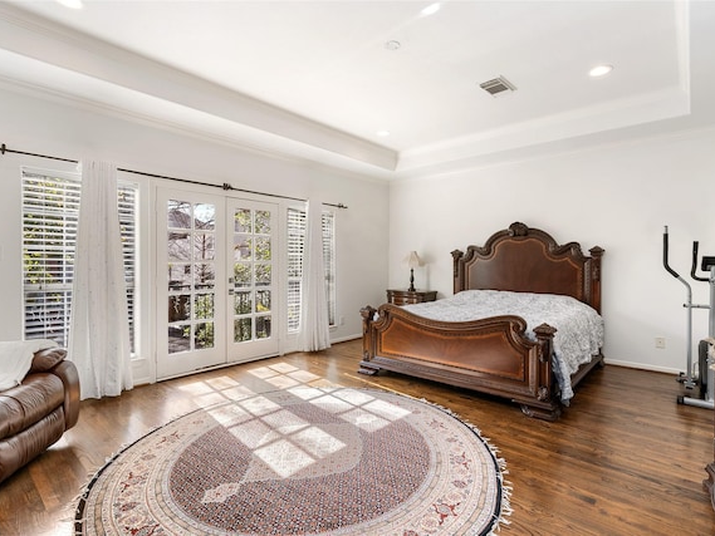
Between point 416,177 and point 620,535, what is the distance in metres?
5.05

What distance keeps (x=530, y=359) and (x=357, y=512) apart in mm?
1857

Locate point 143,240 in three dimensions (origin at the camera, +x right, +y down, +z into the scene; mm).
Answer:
(-2036, -265, 3709)

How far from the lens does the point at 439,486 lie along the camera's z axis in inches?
78.5

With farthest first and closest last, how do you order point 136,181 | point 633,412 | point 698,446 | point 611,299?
1. point 611,299
2. point 136,181
3. point 633,412
4. point 698,446

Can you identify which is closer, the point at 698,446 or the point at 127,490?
the point at 127,490

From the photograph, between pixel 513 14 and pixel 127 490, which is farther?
pixel 513 14

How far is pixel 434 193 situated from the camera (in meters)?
5.78

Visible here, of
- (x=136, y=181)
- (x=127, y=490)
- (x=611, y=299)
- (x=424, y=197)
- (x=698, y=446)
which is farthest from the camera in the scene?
(x=424, y=197)

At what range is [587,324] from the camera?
147 inches

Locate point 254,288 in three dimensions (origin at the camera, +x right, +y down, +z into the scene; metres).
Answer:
(-1.23, 0.24, 4.60)

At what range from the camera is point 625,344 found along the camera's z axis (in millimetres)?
4208

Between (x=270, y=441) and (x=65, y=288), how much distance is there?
2249 millimetres

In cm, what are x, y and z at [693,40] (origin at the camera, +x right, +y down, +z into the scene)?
(207, -140, 228)

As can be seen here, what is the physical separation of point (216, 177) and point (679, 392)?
16.4 ft

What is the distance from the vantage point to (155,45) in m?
2.88

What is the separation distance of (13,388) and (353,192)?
4440 mm

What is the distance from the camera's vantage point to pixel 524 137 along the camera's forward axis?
171 inches

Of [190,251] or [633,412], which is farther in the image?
[190,251]

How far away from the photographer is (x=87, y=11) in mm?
2511

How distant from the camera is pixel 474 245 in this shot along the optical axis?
5343 mm

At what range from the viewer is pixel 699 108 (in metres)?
3.28

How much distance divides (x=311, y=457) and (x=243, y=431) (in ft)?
2.07
